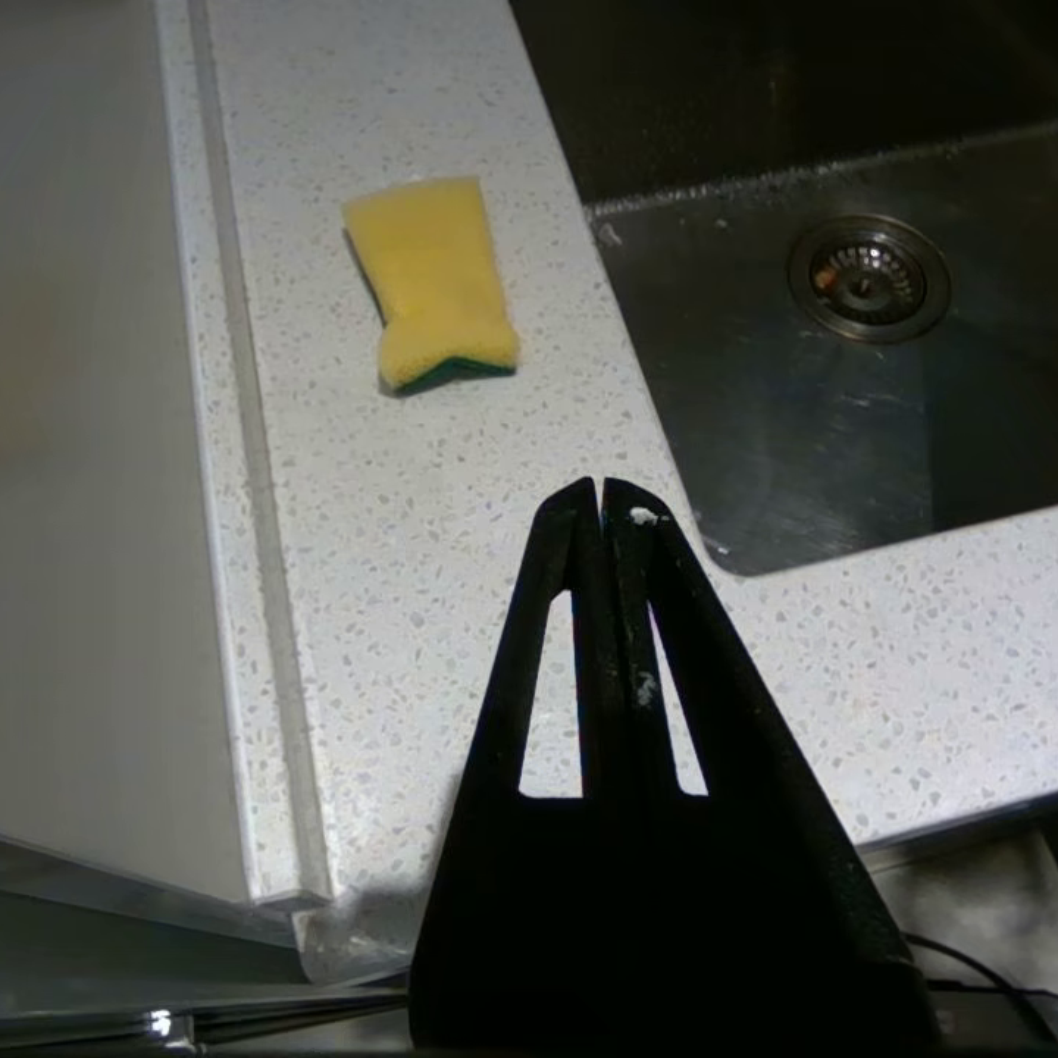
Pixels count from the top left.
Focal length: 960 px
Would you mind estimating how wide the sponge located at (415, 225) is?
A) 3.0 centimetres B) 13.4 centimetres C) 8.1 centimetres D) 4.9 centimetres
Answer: D
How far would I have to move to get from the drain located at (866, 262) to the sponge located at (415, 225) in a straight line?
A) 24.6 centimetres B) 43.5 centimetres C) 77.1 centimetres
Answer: B
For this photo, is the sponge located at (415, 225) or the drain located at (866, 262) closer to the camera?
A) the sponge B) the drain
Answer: A
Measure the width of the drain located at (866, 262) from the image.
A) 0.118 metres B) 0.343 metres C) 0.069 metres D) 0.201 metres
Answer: A
